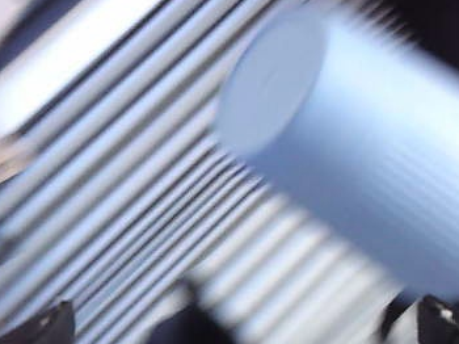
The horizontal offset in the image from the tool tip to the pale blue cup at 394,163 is 1.9 in right.
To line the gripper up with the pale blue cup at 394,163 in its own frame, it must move 0.5 in up.
